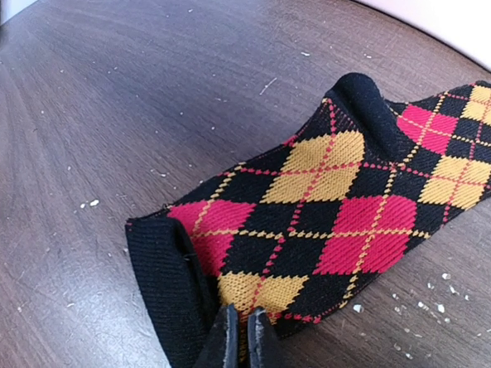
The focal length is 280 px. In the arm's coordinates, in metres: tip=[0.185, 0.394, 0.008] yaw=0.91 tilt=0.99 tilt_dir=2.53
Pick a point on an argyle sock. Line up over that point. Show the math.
Argyle sock: pixel (294, 229)
Going straight down, the gripper lands at: (244, 318)
Offset right in the picture ≈ 0.021 m
Offset up in the picture ≈ 0.034 m
Picture right, in the arm's axes = (cos(yaw), sin(yaw)) = (cos(0.91), sin(0.91)) = (0.614, 0.790)
Picture up, in the arm's axes = (-sin(yaw), cos(yaw)) = (-0.790, 0.614)
Move = offset right × picture right + offset up × picture up = 0.021 × (0.614, 0.790) + 0.034 × (-0.790, 0.614) = (-0.014, 0.037) m
New position = tip + move = (0.185, 0.394) + (-0.014, 0.037) = (0.171, 0.431) m
Length of the move = √((-0.014)² + 0.037²) = 0.040 m
Lined up before moving (within 0.02 m)? 0.040 ≥ 0.02, so no
